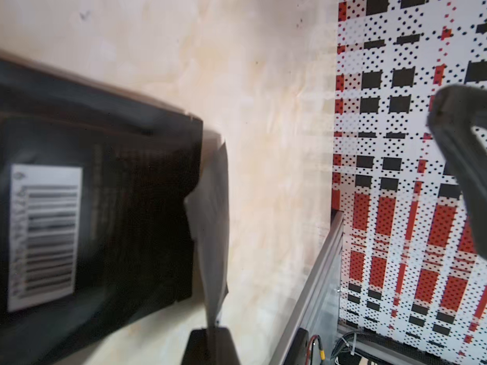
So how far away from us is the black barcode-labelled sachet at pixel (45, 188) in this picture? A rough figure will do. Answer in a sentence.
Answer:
Looking through the camera, the black barcode-labelled sachet at pixel (45, 188) is about 7 centimeters away.
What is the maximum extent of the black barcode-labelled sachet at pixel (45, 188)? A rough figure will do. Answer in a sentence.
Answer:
Tip to tip, the black barcode-labelled sachet at pixel (45, 188) measures about 4 centimeters.
